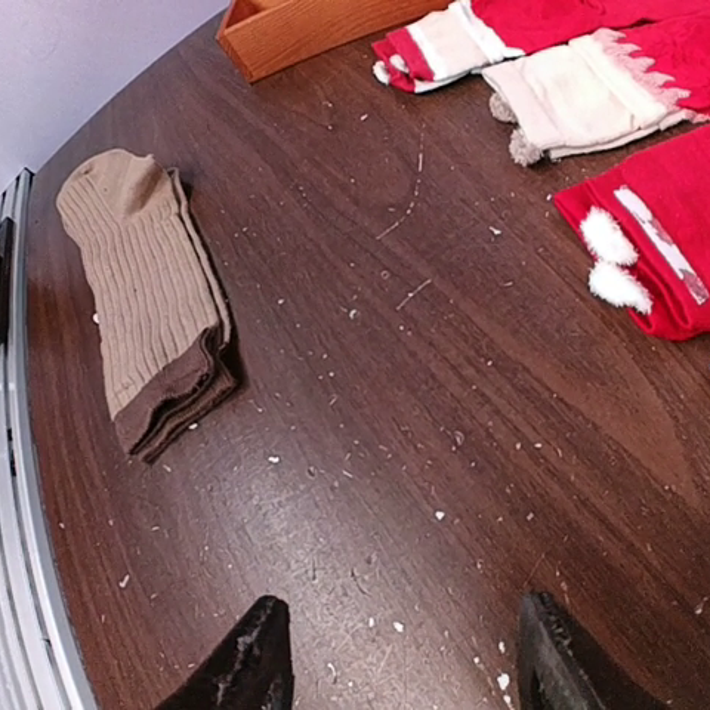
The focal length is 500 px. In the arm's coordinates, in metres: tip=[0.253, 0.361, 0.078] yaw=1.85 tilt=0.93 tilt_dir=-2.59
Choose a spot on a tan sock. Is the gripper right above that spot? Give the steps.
Tan sock: at (163, 314)
Where the gripper would land: (472, 606)
Offset right in the picture ≈ -0.154 m
Offset up in the picture ≈ 0.140 m
Picture right, in the arm's axes = (cos(yaw), sin(yaw)) = (cos(1.85), sin(1.85)) = (-0.276, 0.961)
Picture up, in the arm's axes = (-sin(yaw), cos(yaw)) = (-0.961, -0.276)
Move = offset right × picture right + offset up × picture up = -0.154 × (-0.276, 0.961) + 0.140 × (-0.961, -0.276) = (-0.092, -0.187) m
Goal = tip + move = (0.253, 0.361) + (-0.092, -0.187) = (0.161, 0.174) m
Distance to move = √((-0.092)² + (-0.187)²) = 0.208 m
Lined up (within 0.02 m)? 0.208 ≥ 0.02, so no
